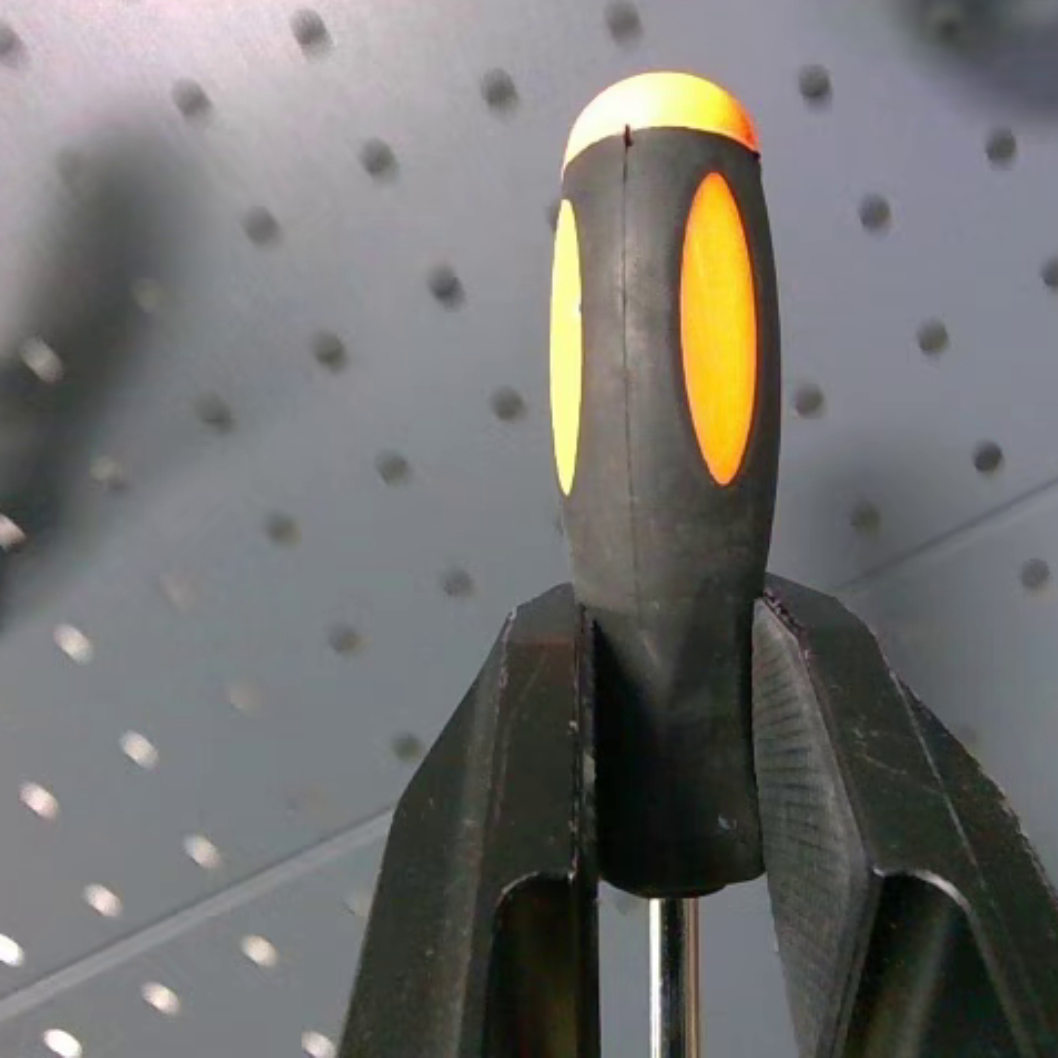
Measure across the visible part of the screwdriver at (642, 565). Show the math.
Real size ≈ 1.9 cm
Edge pixels: (573, 565), (764, 565)
Apparent size = 764 - 573 = 191 px
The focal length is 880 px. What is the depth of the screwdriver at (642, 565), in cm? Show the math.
Distance from the camera = focal length × real size / apparent size = 880 × 1.9 / 191 = 8.8 cm
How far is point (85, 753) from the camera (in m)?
0.186
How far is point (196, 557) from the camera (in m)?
0.179
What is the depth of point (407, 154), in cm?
16.9
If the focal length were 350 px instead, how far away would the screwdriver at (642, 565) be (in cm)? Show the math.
Distance from the camera = focal length × real size / apparent size = 350 × 1.9 / 191 = 3.5 cm
